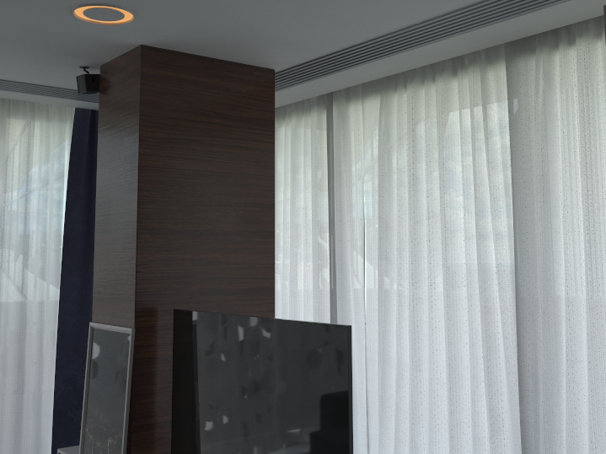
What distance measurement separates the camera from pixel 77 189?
16.5 feet

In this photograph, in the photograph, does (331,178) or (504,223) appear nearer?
(504,223)

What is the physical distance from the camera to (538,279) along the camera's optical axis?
11.2 feet

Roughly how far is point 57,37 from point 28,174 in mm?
1623

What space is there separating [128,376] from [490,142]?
207 cm

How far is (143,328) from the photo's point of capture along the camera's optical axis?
3.51 m

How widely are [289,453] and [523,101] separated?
1968mm

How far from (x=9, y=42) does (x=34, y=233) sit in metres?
1.73

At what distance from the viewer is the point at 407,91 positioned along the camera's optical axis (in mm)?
4177

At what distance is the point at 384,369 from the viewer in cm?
429

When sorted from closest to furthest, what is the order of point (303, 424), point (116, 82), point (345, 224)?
point (303, 424) < point (116, 82) < point (345, 224)

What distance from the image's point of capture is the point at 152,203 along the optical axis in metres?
3.56

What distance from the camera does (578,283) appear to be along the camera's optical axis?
132 inches

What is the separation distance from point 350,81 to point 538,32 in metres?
1.24

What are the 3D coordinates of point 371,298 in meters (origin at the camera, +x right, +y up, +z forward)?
(0.40, -0.42, 4.42)

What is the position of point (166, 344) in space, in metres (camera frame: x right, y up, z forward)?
(-0.64, -0.55, 3.58)

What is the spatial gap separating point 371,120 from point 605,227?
5.41ft

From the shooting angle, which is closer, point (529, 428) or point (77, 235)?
point (529, 428)

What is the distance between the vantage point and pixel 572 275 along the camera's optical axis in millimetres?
3352

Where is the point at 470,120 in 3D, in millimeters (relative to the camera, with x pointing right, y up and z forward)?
(866, 552, 3798)

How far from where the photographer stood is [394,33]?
336 centimetres

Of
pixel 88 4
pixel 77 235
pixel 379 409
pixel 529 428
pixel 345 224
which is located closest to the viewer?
pixel 88 4
